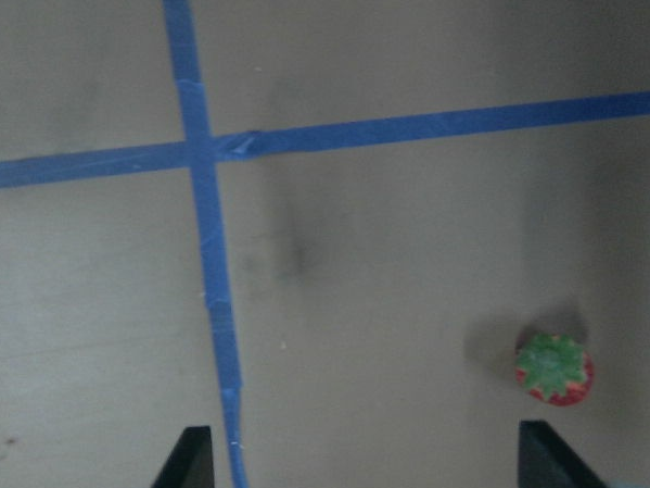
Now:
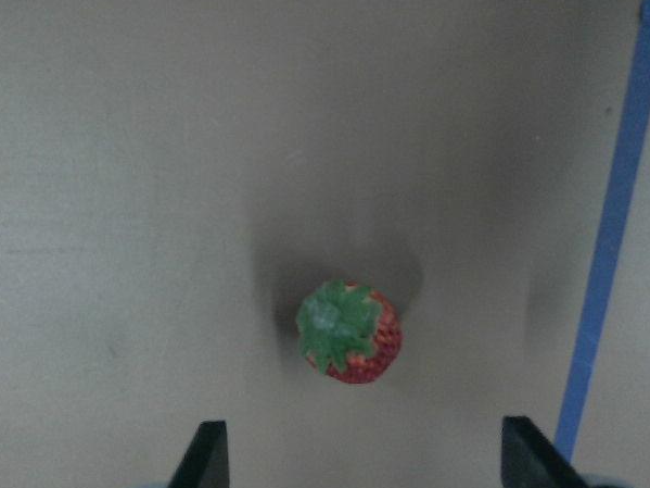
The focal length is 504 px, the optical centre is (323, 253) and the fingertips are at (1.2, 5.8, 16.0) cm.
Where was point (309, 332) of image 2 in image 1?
[536, 371]
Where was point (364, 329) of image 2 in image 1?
[577, 365]
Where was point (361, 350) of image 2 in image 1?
[578, 379]
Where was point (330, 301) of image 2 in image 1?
[549, 347]
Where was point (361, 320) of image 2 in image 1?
[574, 358]
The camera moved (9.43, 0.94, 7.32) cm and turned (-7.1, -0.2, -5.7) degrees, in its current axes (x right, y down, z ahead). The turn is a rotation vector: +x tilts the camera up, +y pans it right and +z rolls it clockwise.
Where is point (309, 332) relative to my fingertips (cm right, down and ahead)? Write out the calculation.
Match in image 1: (536, 371)
Lens distortion: small
Corrected for the turn = (536, 371) rotated by (7.1, 0.2, 5.7) degrees = (524, 327)
Shift in x = 524 − 309 = 215 px
Pixels from centre = 524 − 323 = 201 px
Depth = (focal length × move right − pixels from centre × move ahead) ÷ shift = (504 × 9.43 − 201 × 7.32) ÷ 215 = (4752.72 − 1471.32) ÷ 215 = 3281.4 ÷ 215 = 15.3 cm
Right of the camera = (x − centre x) × depth ÷ focal length = (309 − 323) × 15.3 ÷ 504 = -0.4 cm
Down from the camera = (y − centre y) × depth ÷ focal length = (332 − 253) × 15.3 ÷ 504 = 2.4 cm
Offset = (right, down, depth) − fingertips = (-0.4, 2.4, 15.3) − (1.2, 5.8, 16.0) = (-1.6, -3.4, -0.7) cm
Between the fingers? no
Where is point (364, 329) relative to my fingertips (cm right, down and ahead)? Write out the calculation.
Match in image 1: (577, 365)
Lens distortion: small
Corrected for the turn = (577, 365) rotated by (7.1, 0.2, 5.7) degrees = (564, 325)
Shift in x = 564 − 364 = 200 px
Pixels from centre = 564 − 323 = 241 px
Depth = (focal length × move right − pixels from centre × move ahead) ÷ shift = (504 × 9.43 − 241 × 7.32) ÷ 200 = (4752.72 − 1764.12) ÷ 200 = 2988.6 ÷ 200 = 14.9 cm
Right of the camera = (x − centre x) × depth ÷ focal length = (364 − 323) × 14.9 ÷ 504 = 1.2 cm
Down from the camera = (y − centre y) × depth ÷ focal length = (329 − 253) × 14.9 ÷ 504 = 2.2 cm
Offset = (right, down, depth) − fingertips = (1.2, 2.2, 14.9) − (1.2, 5.8, 16.0) = (0.0, -3.6, -1.1) cm
Between the fingers? no
